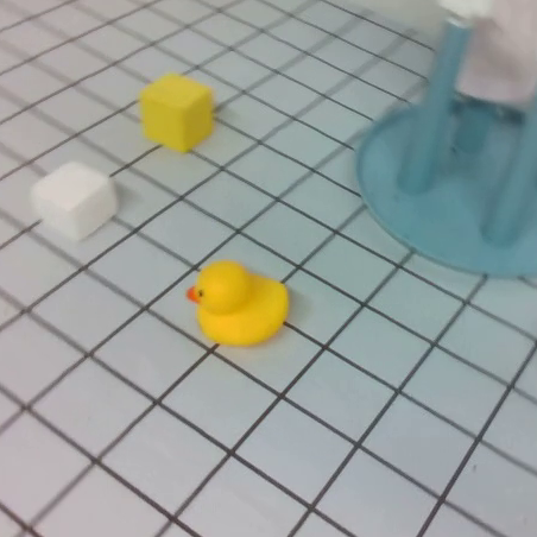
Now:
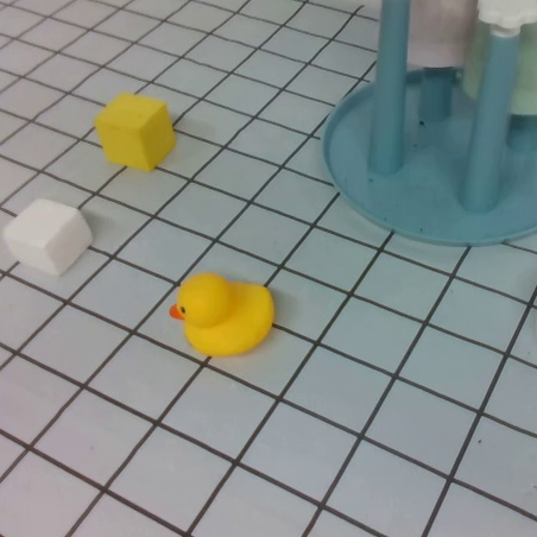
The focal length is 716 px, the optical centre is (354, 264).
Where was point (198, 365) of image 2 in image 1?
[205, 351]
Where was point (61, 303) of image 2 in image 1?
[77, 268]
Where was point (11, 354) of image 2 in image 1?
[20, 311]
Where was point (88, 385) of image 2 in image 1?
[93, 354]
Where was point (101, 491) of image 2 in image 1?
[93, 462]
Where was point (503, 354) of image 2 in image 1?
[507, 386]
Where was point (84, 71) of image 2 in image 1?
[133, 46]
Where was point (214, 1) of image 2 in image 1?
[271, 1]
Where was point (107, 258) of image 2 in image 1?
[129, 231]
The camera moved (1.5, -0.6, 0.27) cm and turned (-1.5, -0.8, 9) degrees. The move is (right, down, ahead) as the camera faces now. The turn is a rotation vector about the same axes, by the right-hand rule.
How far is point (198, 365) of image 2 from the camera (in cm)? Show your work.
Same point in image 1: (205, 351)
Lens distortion: small
Without the rotation = (205, 351) rotated by (1.5, 0.8, -9) degrees = (230, 353)
Parallax in x = 230 - 198 = 32 px
Pixels from centre = 230 - 354 = -124 px
Depth = (focal length * move right - pixels from centre * move ahead) / parallax = (716 * 1.5 - (-124) * 0.27) / 32 = (1074 - (-33.48)) / 32 = 1107.48 / 32 = 34.6 cm
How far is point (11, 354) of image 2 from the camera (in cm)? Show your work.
Same point in image 1: (20, 311)
Lens distortion: small
Without the rotation = (20, 311) rotated by (1.5, 0.8, -9) degrees = (43, 342)
Parallax in x = 43 - 11 = 32 px
Pixels from centre = 43 - 354 = -311 px
Depth = (focal length * move right - pixels from centre * move ahead) / parallax = (716 * 1.5 - (-311) * 0.27) / 32 = (1074 - (-83.97)) / 32 = 1157.97 / 32 = 36.2 cm
